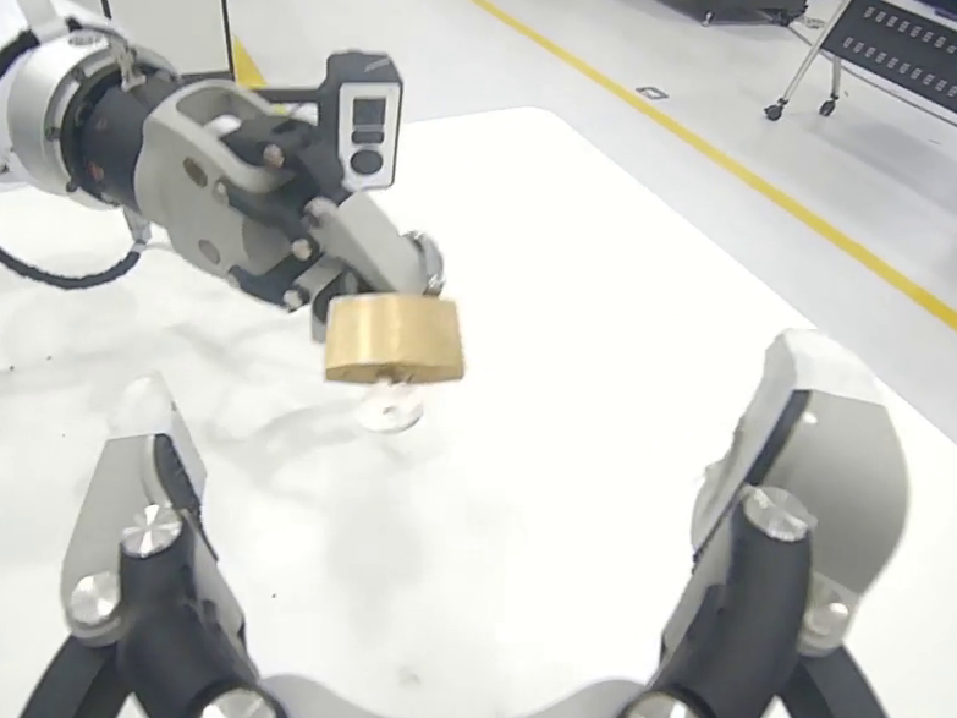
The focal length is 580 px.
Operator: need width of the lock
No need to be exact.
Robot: About 31 mm
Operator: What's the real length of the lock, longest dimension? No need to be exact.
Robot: About 48 mm
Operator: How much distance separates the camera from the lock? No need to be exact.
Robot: About 197 mm
